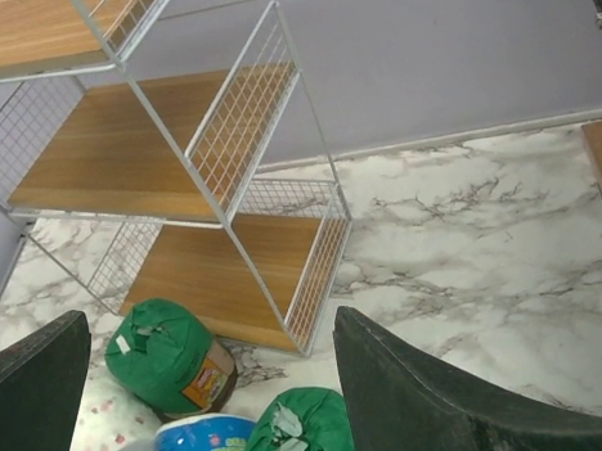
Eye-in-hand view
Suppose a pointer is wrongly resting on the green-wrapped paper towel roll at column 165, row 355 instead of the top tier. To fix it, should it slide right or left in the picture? Left
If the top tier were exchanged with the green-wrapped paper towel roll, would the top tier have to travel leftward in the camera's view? No
